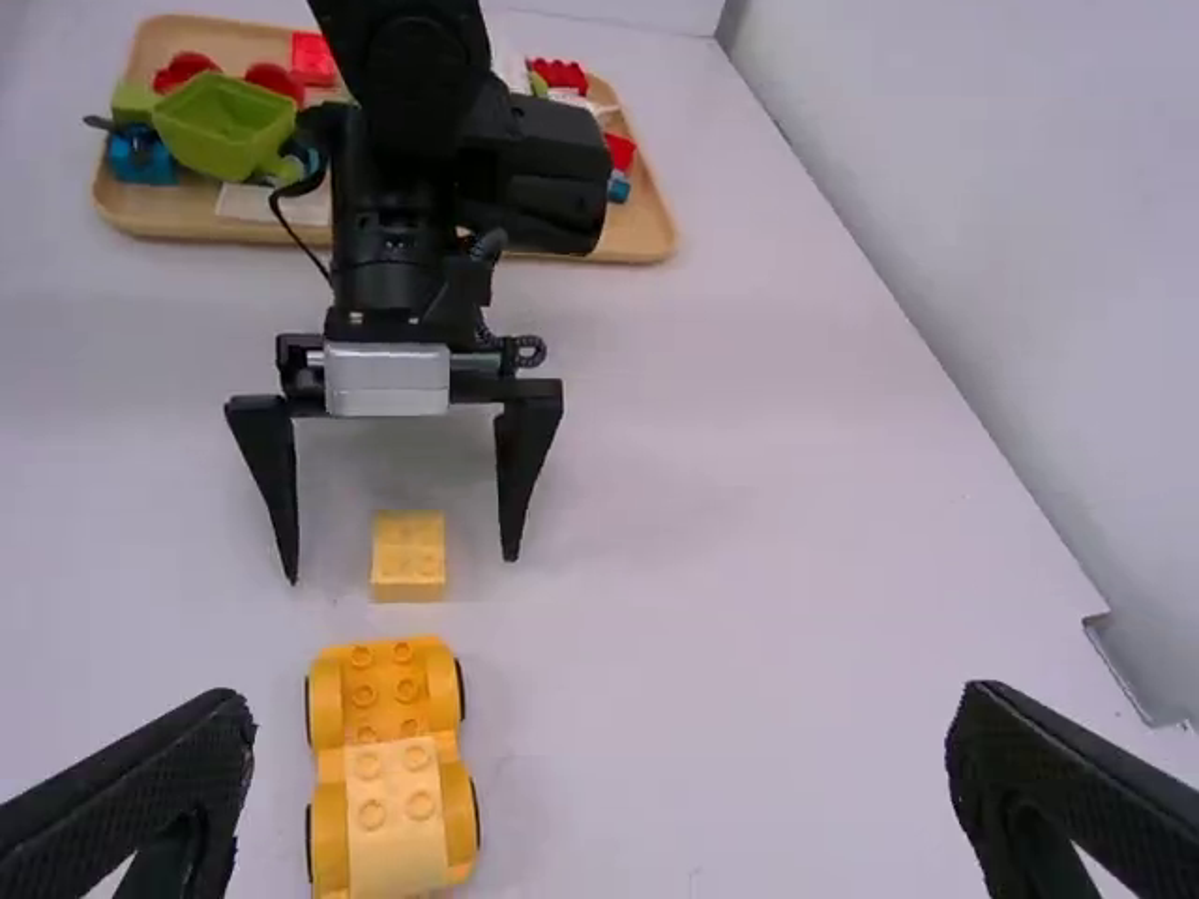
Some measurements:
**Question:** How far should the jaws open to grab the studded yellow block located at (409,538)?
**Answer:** 3.1 cm

